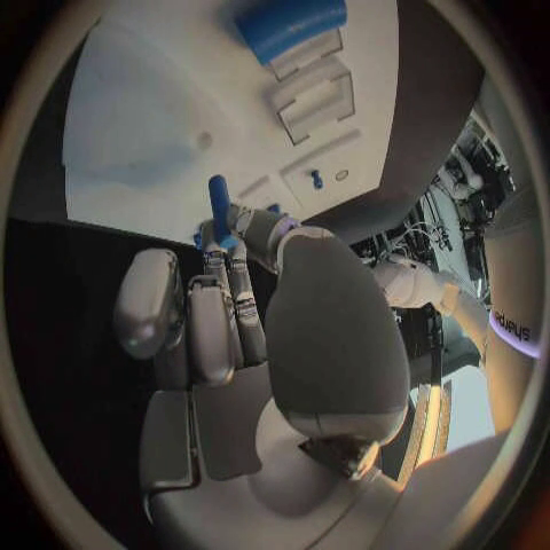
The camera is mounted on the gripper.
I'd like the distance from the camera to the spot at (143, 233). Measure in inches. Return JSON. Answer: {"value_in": 8.1}
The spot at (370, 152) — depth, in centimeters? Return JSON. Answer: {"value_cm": 16.8}
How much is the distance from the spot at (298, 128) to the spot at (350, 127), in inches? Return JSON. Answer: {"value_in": 2.9}
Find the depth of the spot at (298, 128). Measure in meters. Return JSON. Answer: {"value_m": 0.114}
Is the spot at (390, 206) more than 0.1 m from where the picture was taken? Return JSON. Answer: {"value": true}
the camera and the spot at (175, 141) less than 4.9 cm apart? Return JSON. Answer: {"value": false}
